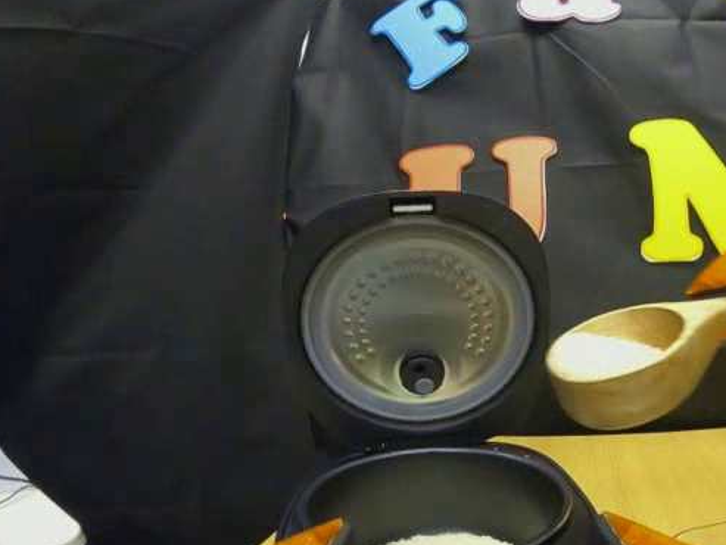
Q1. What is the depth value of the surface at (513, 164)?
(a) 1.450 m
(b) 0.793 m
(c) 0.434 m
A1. b

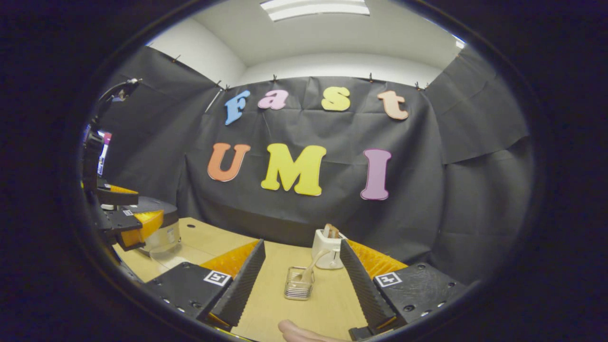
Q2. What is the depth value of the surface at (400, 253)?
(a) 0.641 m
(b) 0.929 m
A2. a

